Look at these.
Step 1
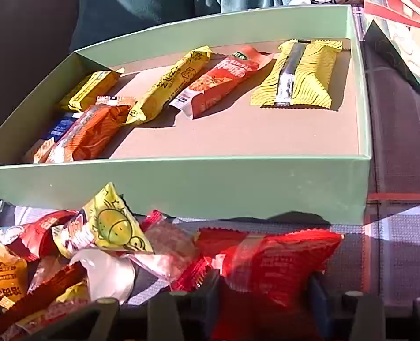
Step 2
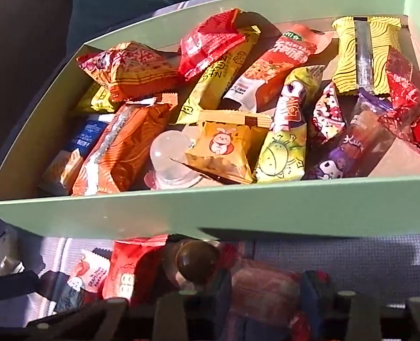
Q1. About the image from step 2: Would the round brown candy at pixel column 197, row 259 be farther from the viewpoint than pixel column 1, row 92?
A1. nope

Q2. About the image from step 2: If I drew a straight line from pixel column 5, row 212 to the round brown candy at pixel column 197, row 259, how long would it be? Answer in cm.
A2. Around 17.9 centimetres.

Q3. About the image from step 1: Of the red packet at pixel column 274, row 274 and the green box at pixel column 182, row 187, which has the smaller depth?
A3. I'd say the red packet.

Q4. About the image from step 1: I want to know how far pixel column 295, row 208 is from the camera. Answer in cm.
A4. About 18.5 centimetres.

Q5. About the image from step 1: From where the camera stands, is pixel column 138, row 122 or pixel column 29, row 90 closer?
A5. Pixel column 138, row 122, by the look of it.

